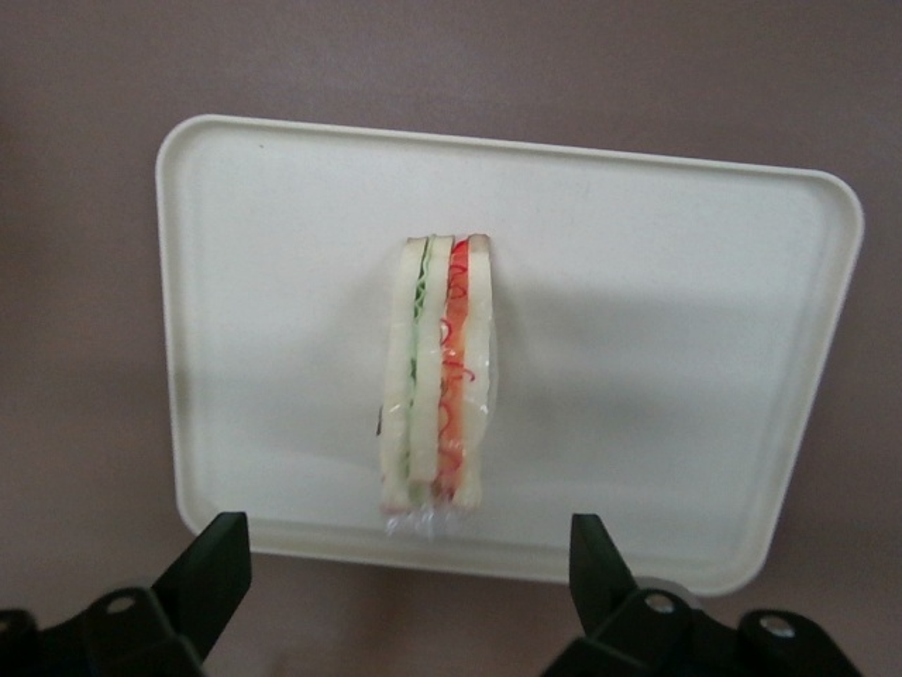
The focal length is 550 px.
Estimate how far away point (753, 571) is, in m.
0.35
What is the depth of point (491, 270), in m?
0.31
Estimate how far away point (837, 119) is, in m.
0.28
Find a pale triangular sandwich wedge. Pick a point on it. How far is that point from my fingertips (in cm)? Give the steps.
Where the fingertips would meet: pixel (414, 521), depth ~ 16.3 cm
Pale triangular sandwich wedge: pixel (434, 375), depth ~ 25.8 cm
Forward = object depth - fingertip depth = 25.8 - 16.3 = 9.5 cm
Right of the fingertips ~ 0.3 cm
Down from the fingertips ~ -3.8 cm
Distance = sqrt(forward**2 + right**2 + down**2) = sqrt(9.5**2 + 0.3**2 + (-3.8)**2) = 10.2 cm
